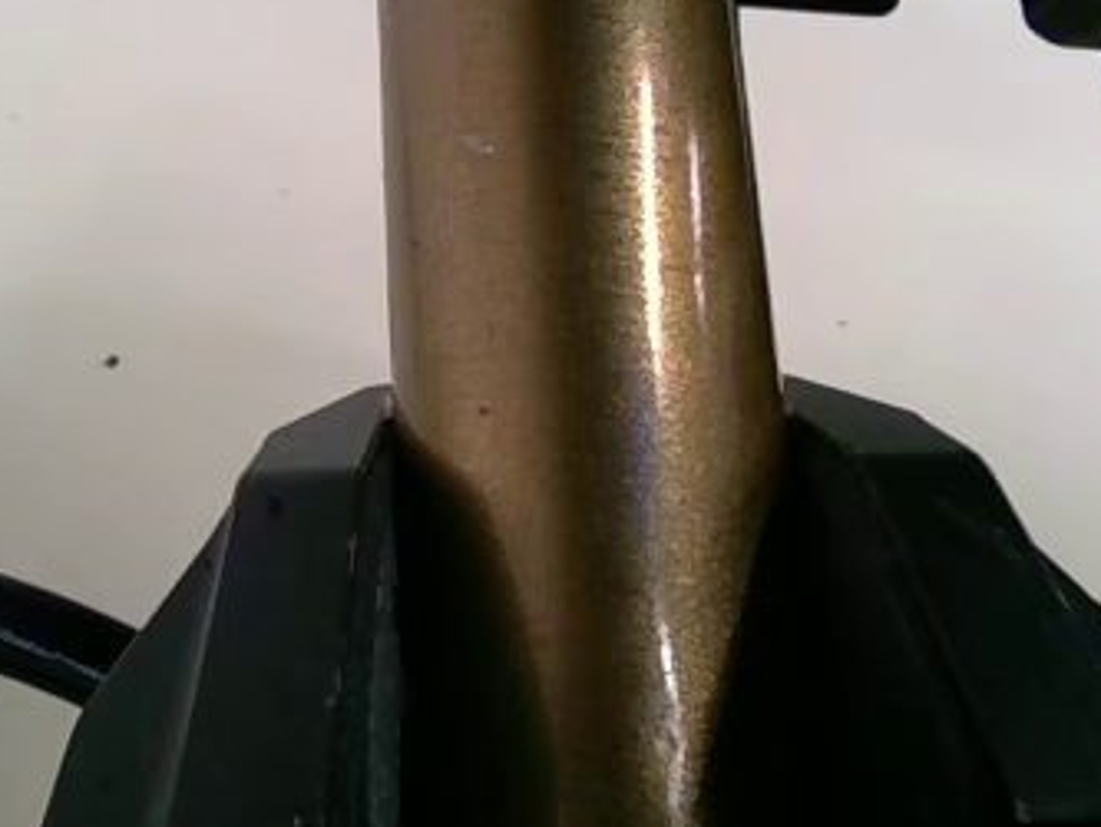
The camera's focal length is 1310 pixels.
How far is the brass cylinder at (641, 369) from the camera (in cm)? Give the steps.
Physical size ≈ 2.4 cm
Endpoints: (396, 378), (776, 365)
Size in the image = √((776 - 396)² + (378 - 365)²) = 380 px
Depth = focal length × physical size / size in the image = 1310 × 2.4 / 380 = 8.3 cm
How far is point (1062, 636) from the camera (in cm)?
6.3
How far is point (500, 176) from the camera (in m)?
0.084
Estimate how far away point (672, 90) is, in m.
0.086
